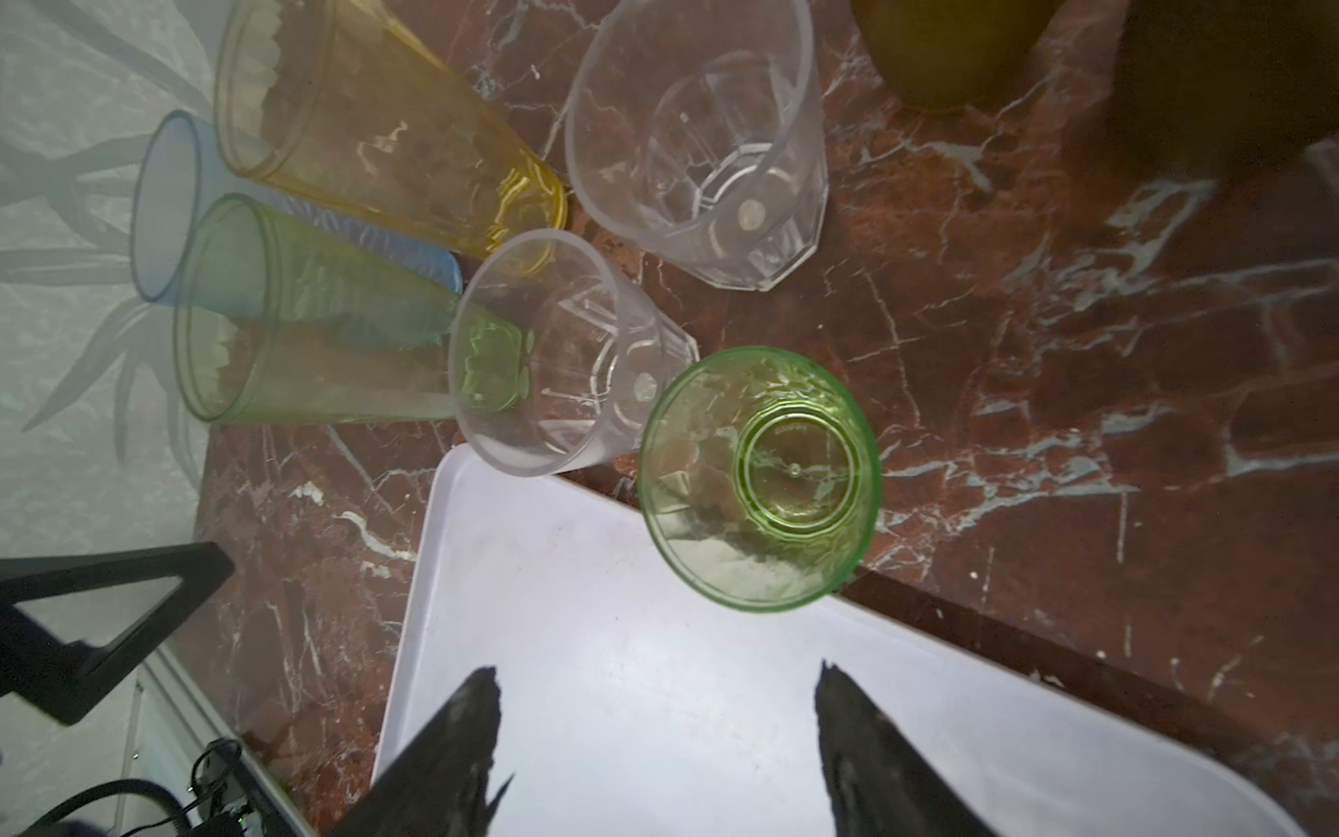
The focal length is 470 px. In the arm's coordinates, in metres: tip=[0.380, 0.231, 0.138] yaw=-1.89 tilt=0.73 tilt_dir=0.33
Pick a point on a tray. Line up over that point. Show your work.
Tray: at (657, 690)
Going straight down, the gripper lands at: (795, 573)
Offset right in the picture ≈ -0.068 m
Offset up in the picture ≈ -0.059 m
Picture right, in the arm's axes = (cos(yaw), sin(yaw)) = (cos(-1.89), sin(-1.89)) = (-0.314, -0.949)
Picture up, in the arm's axes = (-sin(yaw), cos(yaw)) = (0.949, -0.314)
Move = offset right × picture right + offset up × picture up = -0.068 × (-0.314, -0.949) + (-0.059) × (0.949, -0.314) = (-0.035, 0.083) m
Target = tip + move = (0.380, 0.231) + (-0.035, 0.083) = (0.345, 0.314) m
Length of the move = √((-0.035)² + 0.083²) = 0.090 m
Lined up before the move (within 0.02 m)? 0.090 ≥ 0.02, so no
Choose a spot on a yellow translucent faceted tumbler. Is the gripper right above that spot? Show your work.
Yellow translucent faceted tumbler: at (346, 117)
Going straight down, the gripper lands at: (795, 573)
Offset right in the picture ≈ -0.126 m
Offset up in the picture ≈ 0.157 m
Picture right, in the arm's axes = (cos(yaw), sin(yaw)) = (cos(-1.89), sin(-1.89)) = (-0.314, -0.949)
Picture up, in the arm's axes = (-sin(yaw), cos(yaw)) = (0.949, -0.314)
Move = offset right × picture right + offset up × picture up = -0.126 × (-0.314, -0.949) + 0.157 × (0.949, -0.314) = (0.189, 0.070) m
Target = tip + move = (0.380, 0.231) + (0.189, 0.070) = (0.569, 0.301) m
Length of the move = √(0.189² + 0.070²) = 0.202 m
Lined up (within 0.02 m)? 0.202 ≥ 0.02, so no
